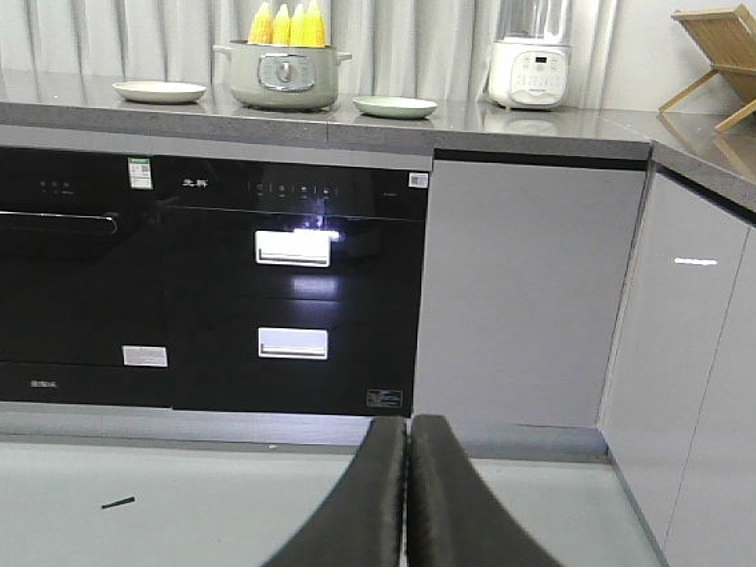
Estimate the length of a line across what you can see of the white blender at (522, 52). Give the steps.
True size ≈ 20.0 cm
Edge pixels: (492, 50), (568, 56)
Apparent size = √((568 − 492)² + (56 − 50)²) = 76 px
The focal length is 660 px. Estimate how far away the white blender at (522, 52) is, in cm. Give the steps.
Distance from the camera = focal length × true size ÷ apparent size = 660 × 20.0 ÷ 76 = 173.7 cm
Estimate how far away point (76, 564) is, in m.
1.294
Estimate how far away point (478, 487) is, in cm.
9.1
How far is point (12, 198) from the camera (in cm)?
142.7
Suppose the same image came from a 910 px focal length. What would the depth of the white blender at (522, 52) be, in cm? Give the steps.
Distance from the camera = focal length × true size ÷ apparent size = 910 × 20.0 ÷ 76 = 239.5 cm
